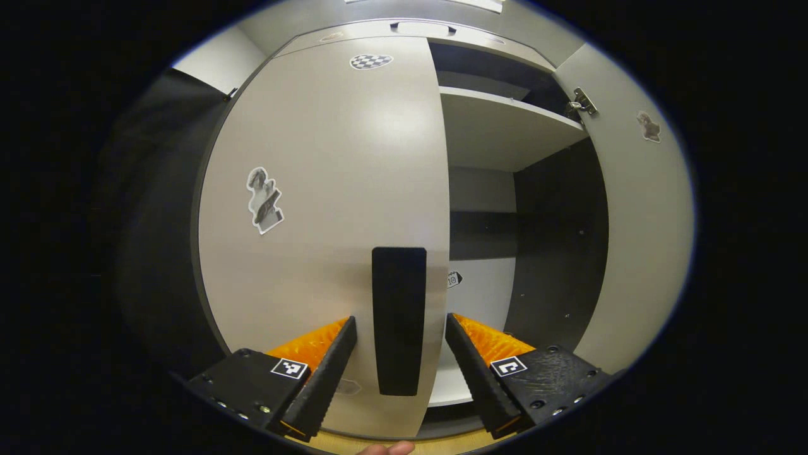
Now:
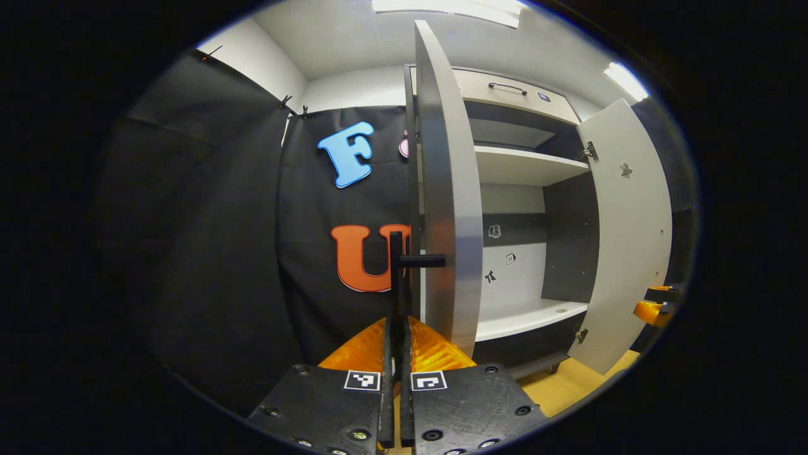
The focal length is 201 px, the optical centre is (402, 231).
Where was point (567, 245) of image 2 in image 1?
[547, 265]
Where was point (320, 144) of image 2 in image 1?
hidden
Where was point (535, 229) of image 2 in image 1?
[499, 236]
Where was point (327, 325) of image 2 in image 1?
hidden
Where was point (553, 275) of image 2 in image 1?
[522, 305]
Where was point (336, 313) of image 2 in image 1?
hidden
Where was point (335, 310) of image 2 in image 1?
hidden
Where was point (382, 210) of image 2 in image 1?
hidden
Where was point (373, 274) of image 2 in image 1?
hidden
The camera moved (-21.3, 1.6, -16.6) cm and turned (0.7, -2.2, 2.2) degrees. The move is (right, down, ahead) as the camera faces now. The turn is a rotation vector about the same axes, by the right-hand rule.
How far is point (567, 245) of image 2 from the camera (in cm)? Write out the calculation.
In image 1: (547, 265)
Lens distortion: too large to triangulate
Estimated depth: about 45.6 cm
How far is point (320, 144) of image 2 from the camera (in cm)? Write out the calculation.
In image 1: hidden, so can't triangulate
Estimated depth: about 71.0 cm
